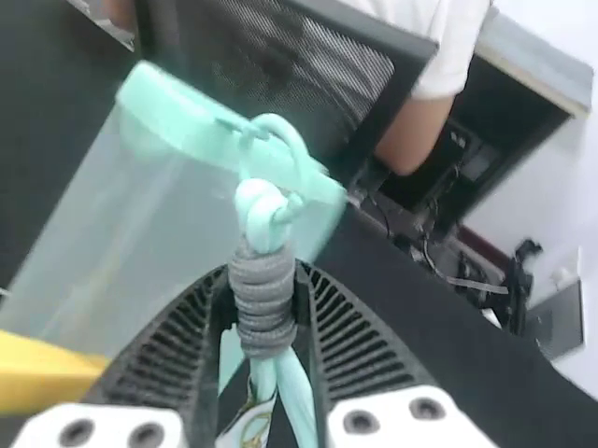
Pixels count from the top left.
How far away does the spot at pixel [277, 375] sit from the point where this was shot?
approx. 13.7 centimeters
Which one is closer to the lens, the spot at pixel [436, 404] or the spot at pixel [260, 233], in this image?
the spot at pixel [436, 404]
How far is the spot at pixel [381, 413] from me, looking through this camera?
approx. 7.6 centimeters
What's the 3D distance the spot at pixel [260, 233] to the spot at pixel [355, 430]?
approx. 5.4 centimeters
What's the distance to the spot at pixel [406, 424] from the camera position?
approx. 7.4 centimeters
In this photo, does the spot at pixel [409, 429] lie less than 5 centimeters from the point the shot was taken from? (Y/N)
N
Estimate how far from the lens the spot at pixel [355, 430] is.
approx. 7.6 centimeters
